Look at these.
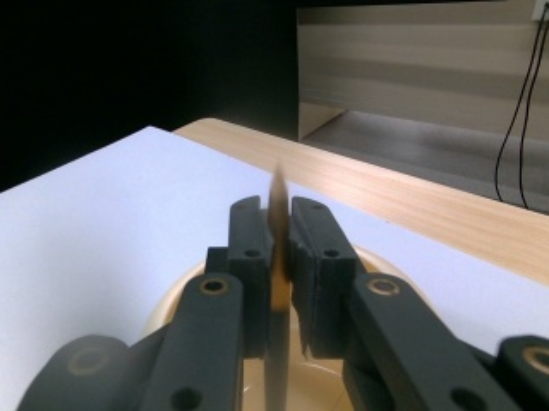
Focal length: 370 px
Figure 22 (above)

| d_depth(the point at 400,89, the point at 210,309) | 133 cm |
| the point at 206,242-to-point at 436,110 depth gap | 104 cm |
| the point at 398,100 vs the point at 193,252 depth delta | 112 cm |
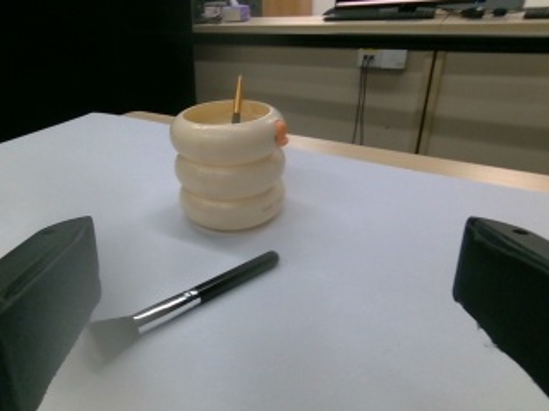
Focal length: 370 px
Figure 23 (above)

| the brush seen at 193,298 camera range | 25 cm |
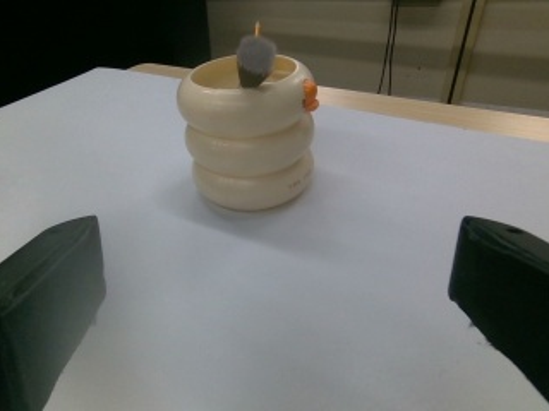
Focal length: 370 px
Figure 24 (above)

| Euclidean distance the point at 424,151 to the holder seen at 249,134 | 19 cm |
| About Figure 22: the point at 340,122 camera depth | 203 cm |
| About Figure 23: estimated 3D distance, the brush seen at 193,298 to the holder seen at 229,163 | 11 cm |
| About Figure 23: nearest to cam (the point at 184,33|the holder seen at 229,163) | the holder seen at 229,163 |
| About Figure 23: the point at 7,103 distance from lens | 97 cm |
